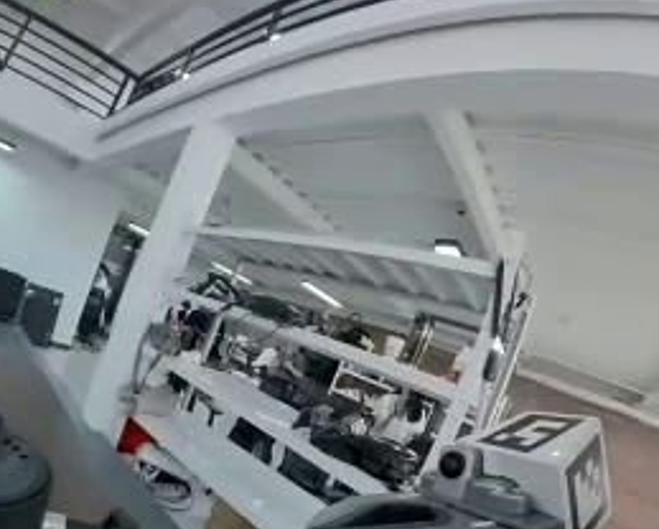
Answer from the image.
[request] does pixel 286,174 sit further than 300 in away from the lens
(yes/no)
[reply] no
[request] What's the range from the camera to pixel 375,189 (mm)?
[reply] Maybe 3274 mm.
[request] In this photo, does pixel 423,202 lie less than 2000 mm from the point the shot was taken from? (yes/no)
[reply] no
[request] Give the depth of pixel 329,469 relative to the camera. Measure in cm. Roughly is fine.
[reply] Depth: 118 cm.
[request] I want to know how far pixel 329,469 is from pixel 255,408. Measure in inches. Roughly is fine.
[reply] About 19 in, straight-line.
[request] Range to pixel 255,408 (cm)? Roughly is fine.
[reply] Looks like 155 cm.
